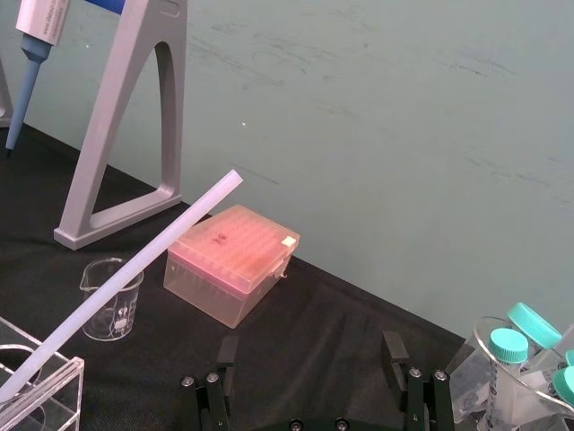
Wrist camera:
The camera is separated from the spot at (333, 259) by 74.1 centimetres.
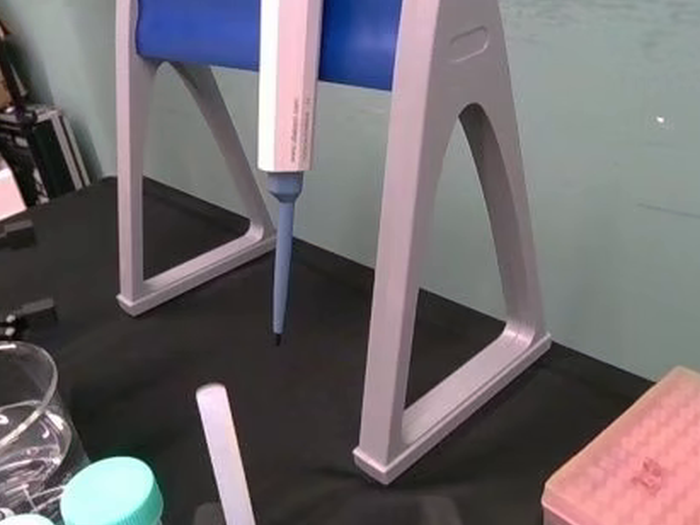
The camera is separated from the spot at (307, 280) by 58.1 centimetres.
